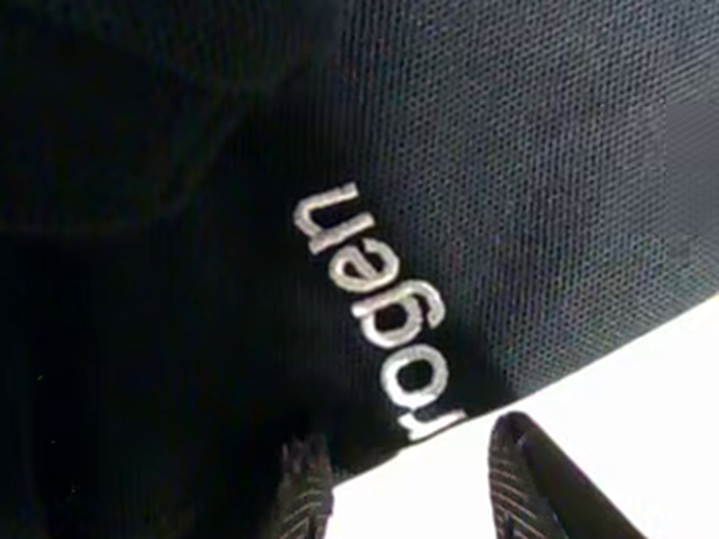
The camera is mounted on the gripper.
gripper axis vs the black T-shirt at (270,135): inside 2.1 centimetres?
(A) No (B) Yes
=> A
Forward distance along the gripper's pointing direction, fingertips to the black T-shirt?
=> 0.6 centimetres
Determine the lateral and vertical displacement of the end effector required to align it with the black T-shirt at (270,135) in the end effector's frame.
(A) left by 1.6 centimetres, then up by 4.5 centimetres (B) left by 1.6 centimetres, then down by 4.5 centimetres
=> A
